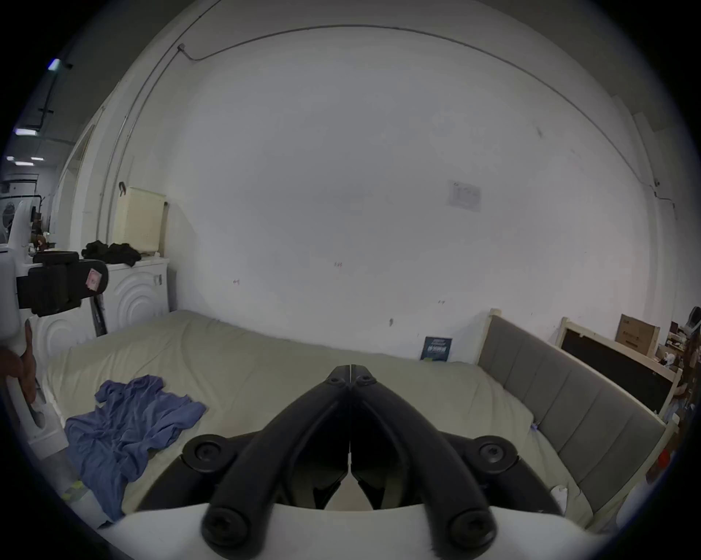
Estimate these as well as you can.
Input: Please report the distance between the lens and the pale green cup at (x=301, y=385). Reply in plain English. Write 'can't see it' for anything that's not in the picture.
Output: can't see it
Input: what depth is the point at (x=329, y=120) at
Reply in plain English.
Output: Its depth is about 105.2 cm.
Input: Point to a bed, then give the depth in centimeters. Write 'can't see it' for anything that's not in the picture.
Output: (x=265, y=364), 82.7 cm
